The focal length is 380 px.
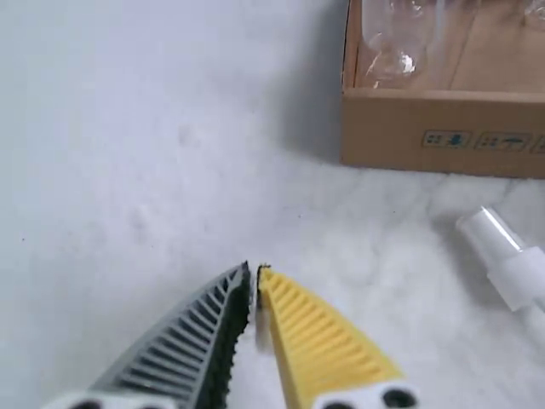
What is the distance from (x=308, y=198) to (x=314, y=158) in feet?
0.077

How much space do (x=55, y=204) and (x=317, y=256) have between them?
147mm

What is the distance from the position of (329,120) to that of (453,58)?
73 millimetres

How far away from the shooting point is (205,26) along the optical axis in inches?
10.01

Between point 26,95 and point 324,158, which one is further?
point 26,95

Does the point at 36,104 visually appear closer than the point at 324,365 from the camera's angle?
No

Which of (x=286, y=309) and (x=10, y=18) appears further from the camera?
(x=10, y=18)

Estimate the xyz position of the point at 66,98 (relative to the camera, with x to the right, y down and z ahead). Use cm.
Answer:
(-13.3, -7.0, 24.9)

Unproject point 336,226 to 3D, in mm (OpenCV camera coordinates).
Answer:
(29, 9, 178)

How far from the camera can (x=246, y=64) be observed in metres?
0.233

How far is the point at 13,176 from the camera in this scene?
22.8 cm

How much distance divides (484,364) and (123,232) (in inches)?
6.75

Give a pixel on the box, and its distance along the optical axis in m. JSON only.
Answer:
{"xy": [443, 128], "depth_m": 0.150}

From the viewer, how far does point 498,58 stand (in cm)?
20.1

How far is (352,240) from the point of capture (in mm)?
174

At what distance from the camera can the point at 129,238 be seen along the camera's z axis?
0.196 meters

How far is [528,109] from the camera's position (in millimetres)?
133

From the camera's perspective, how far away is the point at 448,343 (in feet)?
0.491
